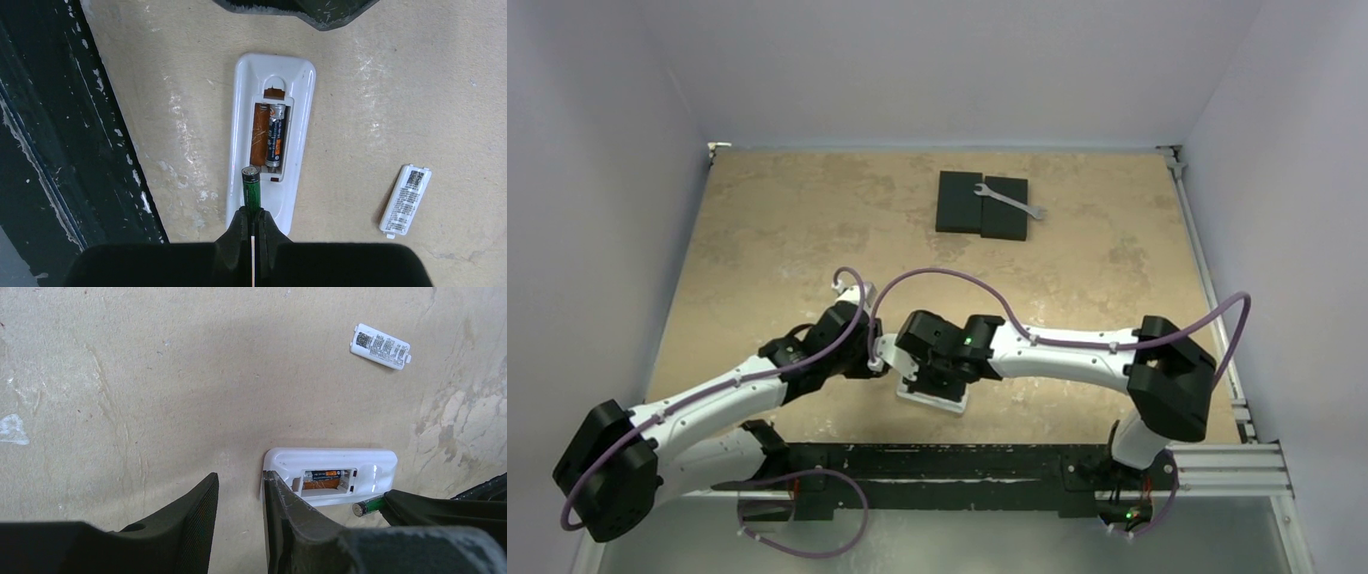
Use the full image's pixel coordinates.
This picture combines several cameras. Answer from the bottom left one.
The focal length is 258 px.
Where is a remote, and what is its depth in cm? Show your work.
Pixel: (374, 464)
Edge pixels: (329, 505), (329, 448)
Apparent span = 505 - 448 = 57 px
Physical span ≈ 4.8 cm
Distance = focal length × physical span / apparent span = 258 × 4.8 / 57 = 21.7 cm
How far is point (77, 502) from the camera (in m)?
0.159
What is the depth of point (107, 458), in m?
0.160
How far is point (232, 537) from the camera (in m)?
0.207
